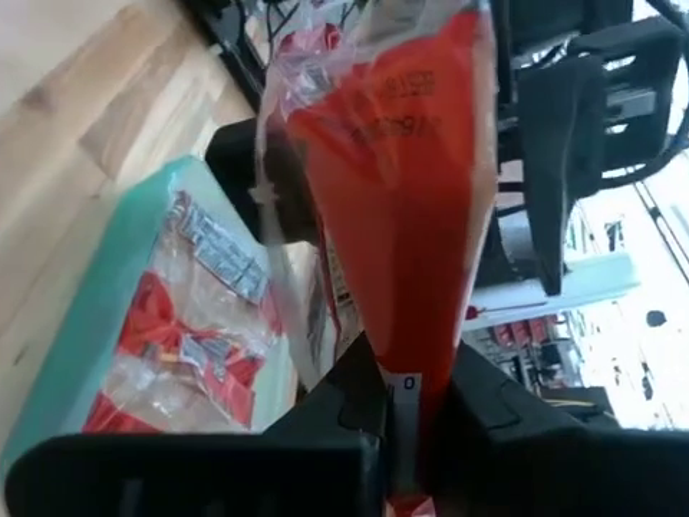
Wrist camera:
Of the two, the tray near (105, 310) and pixel (528, 427), which is closest to the camera?
Options: pixel (528, 427) | the tray near (105, 310)
pixel (528, 427)
Guess how far pixel (414, 445) is from the lens.
Options: 85 mm | 135 mm
85 mm
How far from the camera would you say the bag near (391, 158) is?
Options: 73 mm | 110 mm | 167 mm | 48 mm
73 mm
Who is nearer to the camera, pixel (99, 455) or pixel (220, 325)?
Options: pixel (220, 325) | pixel (99, 455)
pixel (99, 455)
Could you check which is nearer to the camera, pixel (207, 127) or pixel (683, 412)?
Options: pixel (683, 412) | pixel (207, 127)
pixel (207, 127)
